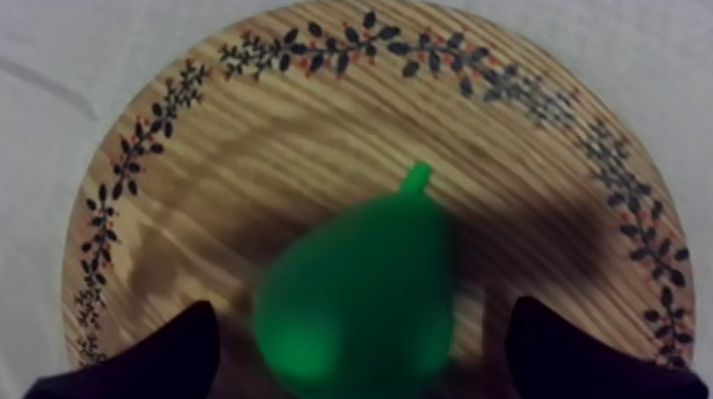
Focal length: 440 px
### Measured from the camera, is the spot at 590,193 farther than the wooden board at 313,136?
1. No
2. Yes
1. No

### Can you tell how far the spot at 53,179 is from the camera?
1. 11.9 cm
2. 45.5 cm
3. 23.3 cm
3. 23.3 cm

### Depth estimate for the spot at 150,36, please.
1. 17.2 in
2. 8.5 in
2. 8.5 in

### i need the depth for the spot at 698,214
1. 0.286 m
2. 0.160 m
2. 0.160 m

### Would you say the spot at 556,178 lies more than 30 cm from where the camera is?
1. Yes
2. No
2. No

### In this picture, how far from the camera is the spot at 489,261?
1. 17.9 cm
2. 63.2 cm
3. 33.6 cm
1. 17.9 cm

